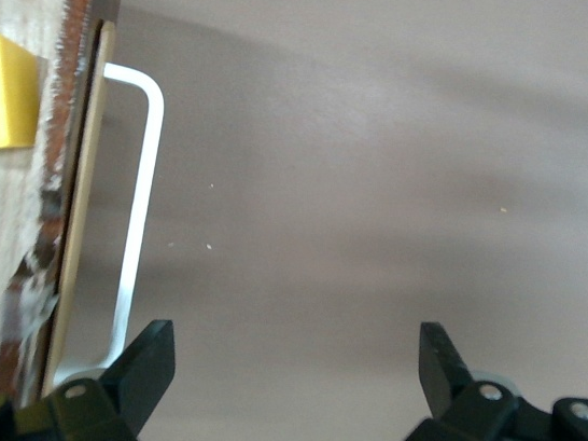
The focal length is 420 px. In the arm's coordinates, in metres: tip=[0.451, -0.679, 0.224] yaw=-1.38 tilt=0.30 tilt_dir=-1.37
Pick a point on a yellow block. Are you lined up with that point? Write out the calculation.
Yellow block: at (8, 101)
Spot straight below the gripper: (238, 235)
Offset right in the picture ≈ -0.113 m
Offset up in the picture ≈ 0.100 m
Picture right, in the arm's axes = (cos(yaw), sin(yaw)) = (cos(-1.38), sin(-1.38)) = (0.190, -0.982)
Picture up, in the arm's axes = (-sin(yaw), cos(yaw)) = (0.982, 0.190)
Move = offset right × picture right + offset up × picture up = -0.113 × (0.190, -0.982) + 0.100 × (0.982, 0.190) = (0.077, 0.130) m
New position = tip + move = (0.451, -0.679) + (0.077, 0.130) = (0.528, -0.549) m
Distance to move = √(0.077² + 0.130²) = 0.151 m
Lined up (within 0.02 m)? 0.151 ≥ 0.02, so no
